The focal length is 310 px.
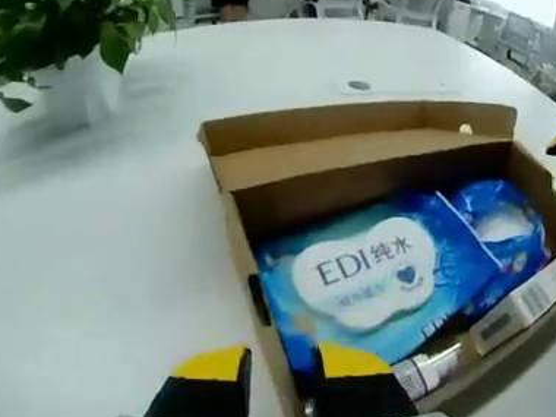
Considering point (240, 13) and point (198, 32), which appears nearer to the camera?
point (198, 32)

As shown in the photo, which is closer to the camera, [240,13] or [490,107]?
[490,107]

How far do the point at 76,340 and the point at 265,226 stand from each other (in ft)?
0.609

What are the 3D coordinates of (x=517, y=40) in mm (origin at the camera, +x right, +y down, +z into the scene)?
(3420, -2425, 2931)

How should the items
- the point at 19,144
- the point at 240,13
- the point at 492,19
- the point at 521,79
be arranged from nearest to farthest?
1. the point at 19,144
2. the point at 521,79
3. the point at 240,13
4. the point at 492,19

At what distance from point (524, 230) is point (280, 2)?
10.168 feet

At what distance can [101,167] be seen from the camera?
1.152 ft

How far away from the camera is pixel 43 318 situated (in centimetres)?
20.8

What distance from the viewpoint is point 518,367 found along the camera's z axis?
175mm

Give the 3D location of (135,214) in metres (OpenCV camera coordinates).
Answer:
(-0.147, 0.006, 0.296)

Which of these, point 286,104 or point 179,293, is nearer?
point 179,293

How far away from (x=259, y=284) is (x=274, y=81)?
0.449 metres

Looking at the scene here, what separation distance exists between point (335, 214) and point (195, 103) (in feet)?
1.094

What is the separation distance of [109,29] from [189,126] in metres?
0.179

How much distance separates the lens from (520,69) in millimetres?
3096

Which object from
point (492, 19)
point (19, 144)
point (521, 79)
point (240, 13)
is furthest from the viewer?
point (492, 19)

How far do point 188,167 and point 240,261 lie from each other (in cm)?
21.9

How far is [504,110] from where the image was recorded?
261mm

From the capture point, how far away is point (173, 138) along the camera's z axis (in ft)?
1.281

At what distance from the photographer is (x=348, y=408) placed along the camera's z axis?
0.203 feet

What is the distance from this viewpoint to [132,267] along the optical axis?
0.252 m

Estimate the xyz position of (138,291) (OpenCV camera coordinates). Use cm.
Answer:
(-11.8, 7.0, 23.5)

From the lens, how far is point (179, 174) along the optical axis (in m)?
0.338
